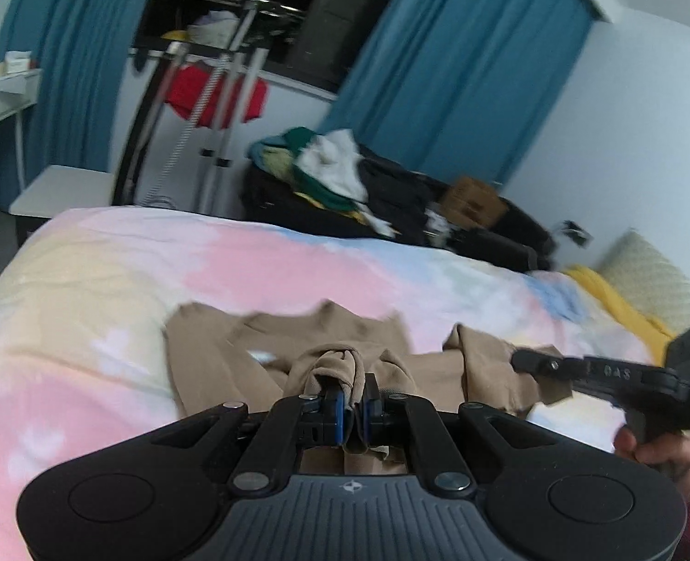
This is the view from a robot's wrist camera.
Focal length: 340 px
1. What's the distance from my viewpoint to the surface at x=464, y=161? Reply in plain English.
The range from the camera to the surface at x=464, y=161 is 191 centimetres.
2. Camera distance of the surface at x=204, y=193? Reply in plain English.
The range from the camera to the surface at x=204, y=193 is 125 centimetres.
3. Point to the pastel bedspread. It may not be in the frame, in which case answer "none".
x=239, y=273
